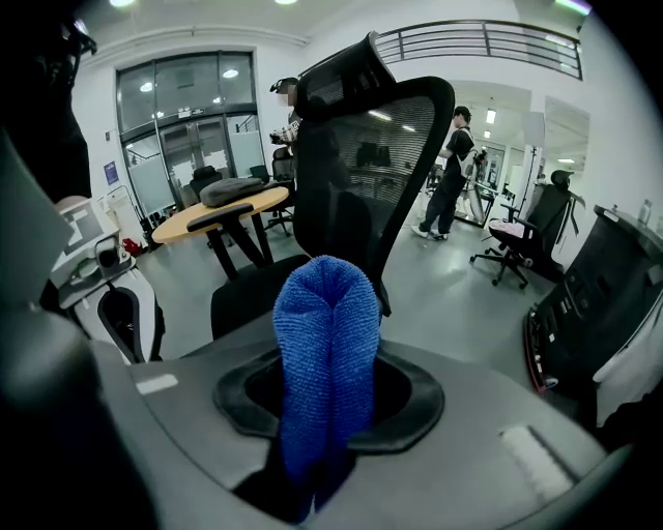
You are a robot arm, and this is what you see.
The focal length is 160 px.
Can you tell how far the spot at column 215, row 179 is from the camera in feet?
Answer:
6
Work out whether the spot at column 288, row 270 or the spot at column 384, row 311 is the more distant one.
Answer:
spot at column 288, row 270
The spot at column 383, row 335 or the spot at column 218, row 283: which one is farther away from the camera?
Answer:
spot at column 218, row 283
Need depth of the spot at column 443, row 241 from the camera. Measure in feet.
Answer:
6
Checking: how far is the spot at column 473, row 238 from the spot at column 218, row 283 in feet?
Answer:
11
I want to know how far the spot at column 473, row 238 is from the camera. Measure in feet.
Answer:
6
Now find how far the spot at column 384, row 311 is from the spot at column 383, row 335. Measure in feet.
Answer:
2
